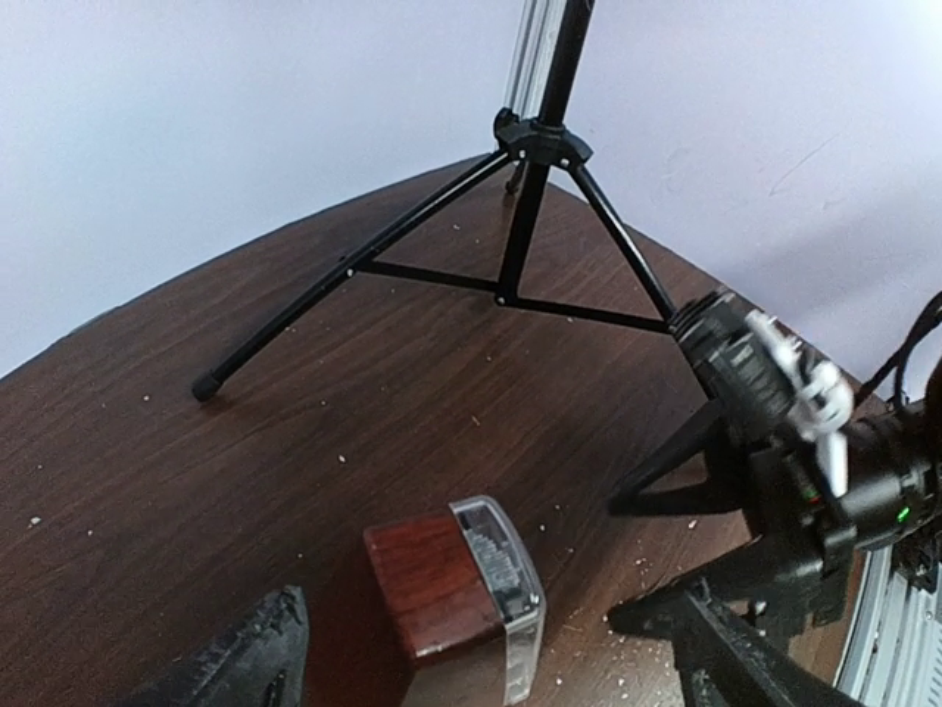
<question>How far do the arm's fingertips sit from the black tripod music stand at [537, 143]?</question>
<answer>31.3 cm</answer>
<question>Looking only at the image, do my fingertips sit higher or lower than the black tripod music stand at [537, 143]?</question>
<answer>lower</answer>
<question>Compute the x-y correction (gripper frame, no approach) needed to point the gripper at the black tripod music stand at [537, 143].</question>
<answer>right 3.1 cm, then up 9.4 cm</answer>
